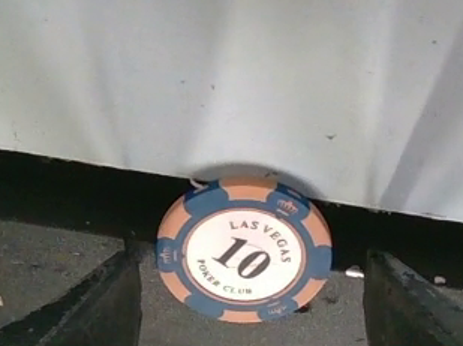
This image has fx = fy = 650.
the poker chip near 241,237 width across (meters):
0.039
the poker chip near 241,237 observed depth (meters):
0.142
